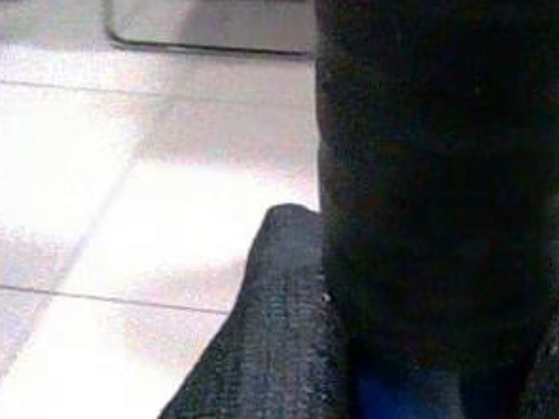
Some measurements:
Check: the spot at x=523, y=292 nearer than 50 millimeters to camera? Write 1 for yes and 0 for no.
0
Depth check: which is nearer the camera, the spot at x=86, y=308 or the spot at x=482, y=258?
the spot at x=482, y=258
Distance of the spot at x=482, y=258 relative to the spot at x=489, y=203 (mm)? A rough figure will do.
6 millimeters
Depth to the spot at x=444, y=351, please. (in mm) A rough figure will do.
69 millimeters
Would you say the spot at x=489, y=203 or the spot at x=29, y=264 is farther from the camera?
the spot at x=29, y=264
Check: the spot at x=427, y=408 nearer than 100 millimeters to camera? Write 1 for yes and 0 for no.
1
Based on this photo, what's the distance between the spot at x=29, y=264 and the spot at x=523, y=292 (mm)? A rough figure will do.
1199 millimeters
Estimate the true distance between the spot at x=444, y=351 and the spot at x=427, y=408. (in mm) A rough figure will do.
8 millimeters
